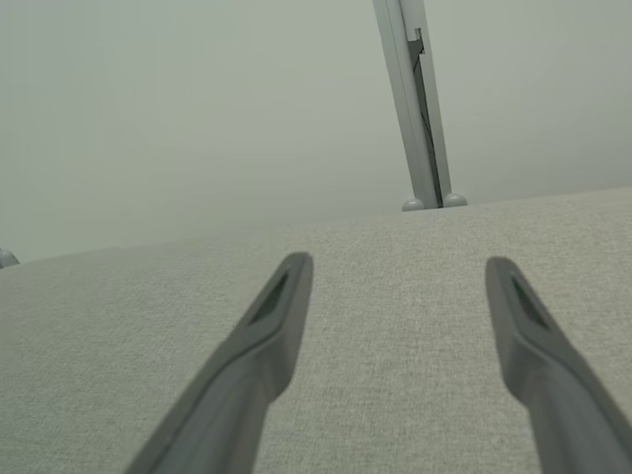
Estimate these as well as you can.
### What is the distance between the spot at pixel <114, 4> and the spot at pixel <277, 181>, measured point to point? (in cm) Digits only.
35.1

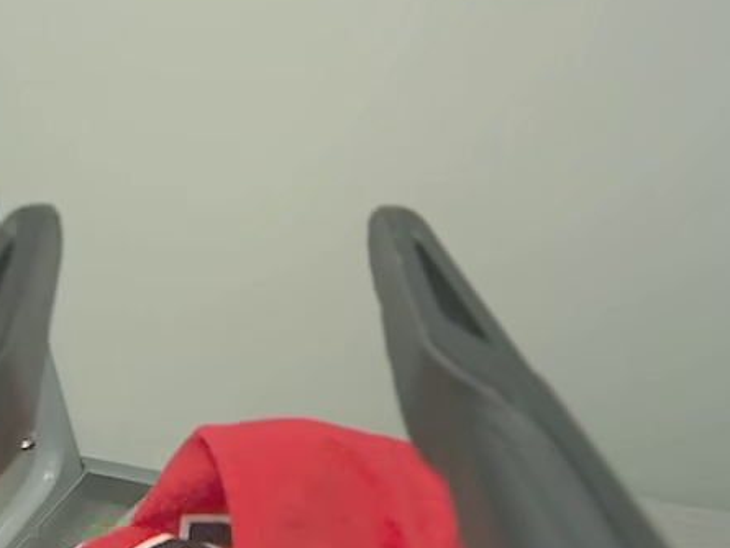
### What is the distance between the spot at pixel <720, 351> and the spot at pixel <422, 150>, measured point to point? (in cm) Digits only.
24.8

